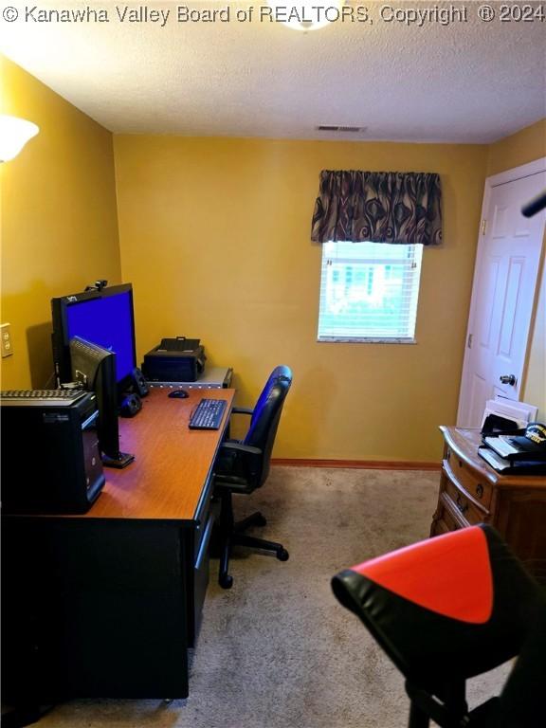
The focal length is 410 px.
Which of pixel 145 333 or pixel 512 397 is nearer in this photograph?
pixel 512 397

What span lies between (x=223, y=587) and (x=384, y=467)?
171 centimetres

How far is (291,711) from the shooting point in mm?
1483

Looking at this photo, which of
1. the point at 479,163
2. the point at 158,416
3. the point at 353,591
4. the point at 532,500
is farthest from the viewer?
the point at 479,163

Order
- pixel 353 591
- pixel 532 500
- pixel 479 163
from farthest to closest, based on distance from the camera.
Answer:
pixel 479 163
pixel 532 500
pixel 353 591

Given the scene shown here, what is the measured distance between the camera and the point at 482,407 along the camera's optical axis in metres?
2.88

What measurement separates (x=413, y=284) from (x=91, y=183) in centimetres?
228

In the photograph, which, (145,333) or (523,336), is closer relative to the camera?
(523,336)

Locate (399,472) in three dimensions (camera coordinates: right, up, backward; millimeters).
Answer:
(997, -855, -3223)

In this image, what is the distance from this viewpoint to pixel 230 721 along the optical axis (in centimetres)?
144

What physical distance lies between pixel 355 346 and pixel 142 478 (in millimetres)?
2019

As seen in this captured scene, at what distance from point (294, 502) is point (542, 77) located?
2.61 metres

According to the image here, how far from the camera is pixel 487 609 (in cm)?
88

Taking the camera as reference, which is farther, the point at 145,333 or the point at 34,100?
the point at 145,333

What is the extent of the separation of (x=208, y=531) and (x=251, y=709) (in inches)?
25.8

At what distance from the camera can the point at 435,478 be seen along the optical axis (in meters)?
3.15

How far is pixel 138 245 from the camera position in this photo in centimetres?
296

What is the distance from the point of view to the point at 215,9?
1355mm

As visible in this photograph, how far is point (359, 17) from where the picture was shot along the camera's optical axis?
1366 mm

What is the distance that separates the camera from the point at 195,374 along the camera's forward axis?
107 inches

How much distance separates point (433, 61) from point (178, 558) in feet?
6.97

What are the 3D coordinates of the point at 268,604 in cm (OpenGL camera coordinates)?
(-2, -114, -195)

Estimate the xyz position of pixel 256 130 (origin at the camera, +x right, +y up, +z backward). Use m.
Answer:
(-0.11, 1.50, -2.63)
